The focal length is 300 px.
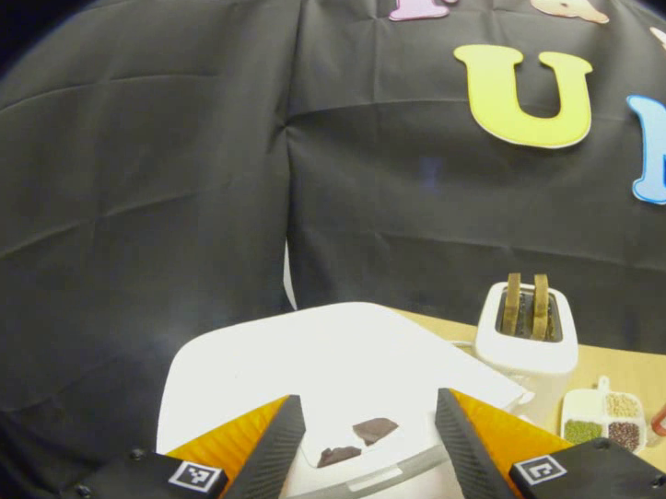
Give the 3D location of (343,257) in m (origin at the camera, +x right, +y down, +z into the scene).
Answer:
(0.024, 0.021, 0.707)

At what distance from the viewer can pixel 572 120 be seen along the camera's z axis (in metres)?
0.359

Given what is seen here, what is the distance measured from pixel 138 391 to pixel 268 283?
42.8 centimetres

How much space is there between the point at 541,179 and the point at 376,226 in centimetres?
36.6

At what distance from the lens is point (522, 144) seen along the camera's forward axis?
0.430 m

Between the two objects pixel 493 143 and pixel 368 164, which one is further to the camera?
pixel 368 164

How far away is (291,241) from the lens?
2.556 feet

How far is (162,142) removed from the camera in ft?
1.513

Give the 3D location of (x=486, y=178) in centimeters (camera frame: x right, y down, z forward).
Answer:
(28.7, -16.1, 49.1)

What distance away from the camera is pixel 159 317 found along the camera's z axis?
0.502m

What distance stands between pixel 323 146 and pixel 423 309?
489mm

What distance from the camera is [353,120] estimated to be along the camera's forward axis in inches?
23.81

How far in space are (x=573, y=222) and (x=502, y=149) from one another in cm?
20.7

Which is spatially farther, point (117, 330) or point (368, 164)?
point (368, 164)

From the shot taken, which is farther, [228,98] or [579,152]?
[228,98]

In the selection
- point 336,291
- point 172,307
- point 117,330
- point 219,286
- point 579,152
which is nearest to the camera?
point 579,152

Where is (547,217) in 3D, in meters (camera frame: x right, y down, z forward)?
(0.397, -0.078, 0.442)

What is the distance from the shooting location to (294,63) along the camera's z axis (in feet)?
2.065

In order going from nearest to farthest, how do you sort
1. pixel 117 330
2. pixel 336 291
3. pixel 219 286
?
pixel 117 330 < pixel 219 286 < pixel 336 291

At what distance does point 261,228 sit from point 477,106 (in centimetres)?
54.7

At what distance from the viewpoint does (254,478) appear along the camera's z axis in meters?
0.065

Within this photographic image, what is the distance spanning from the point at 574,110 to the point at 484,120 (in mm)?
194

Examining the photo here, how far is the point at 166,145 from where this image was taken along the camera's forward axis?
47.0 cm
